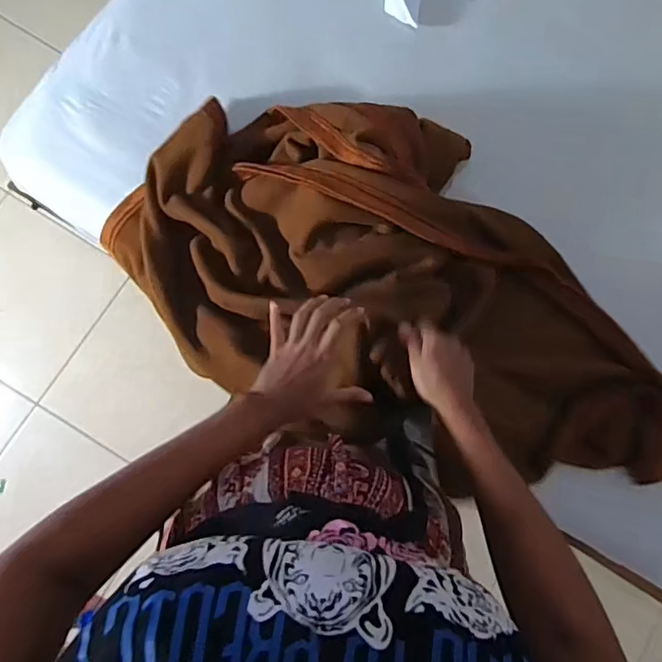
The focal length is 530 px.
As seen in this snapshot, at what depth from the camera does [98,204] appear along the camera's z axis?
1023 mm

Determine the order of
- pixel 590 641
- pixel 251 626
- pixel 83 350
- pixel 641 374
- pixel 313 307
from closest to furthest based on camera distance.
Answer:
pixel 251 626 → pixel 590 641 → pixel 313 307 → pixel 641 374 → pixel 83 350

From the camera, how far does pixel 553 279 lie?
781mm

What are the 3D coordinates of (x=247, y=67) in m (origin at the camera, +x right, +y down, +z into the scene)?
(-0.141, -0.453, 0.898)

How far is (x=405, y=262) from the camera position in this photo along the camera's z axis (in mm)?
732

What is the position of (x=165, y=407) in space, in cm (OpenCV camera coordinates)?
(-40.6, 18.6, 139.1)

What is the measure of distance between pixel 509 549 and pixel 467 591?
19.2 cm

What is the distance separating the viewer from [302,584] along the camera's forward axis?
286 millimetres

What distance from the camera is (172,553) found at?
0.30 meters

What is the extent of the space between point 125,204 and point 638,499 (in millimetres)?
1141

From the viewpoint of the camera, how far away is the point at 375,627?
10.74 inches

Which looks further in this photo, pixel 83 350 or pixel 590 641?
pixel 83 350

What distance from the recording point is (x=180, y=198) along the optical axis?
0.79m

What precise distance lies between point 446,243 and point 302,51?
44.6cm

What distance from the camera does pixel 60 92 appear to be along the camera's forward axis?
893 millimetres

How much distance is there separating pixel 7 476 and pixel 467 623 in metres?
1.46

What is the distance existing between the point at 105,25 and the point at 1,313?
38.75 inches

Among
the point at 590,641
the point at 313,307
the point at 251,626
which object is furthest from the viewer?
the point at 313,307

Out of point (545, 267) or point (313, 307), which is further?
point (545, 267)

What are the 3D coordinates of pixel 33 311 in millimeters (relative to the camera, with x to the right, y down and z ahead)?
(-850, -64, 1622)

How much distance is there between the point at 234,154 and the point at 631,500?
3.432ft

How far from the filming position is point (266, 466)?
1.635ft

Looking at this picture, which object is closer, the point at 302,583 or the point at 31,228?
the point at 302,583
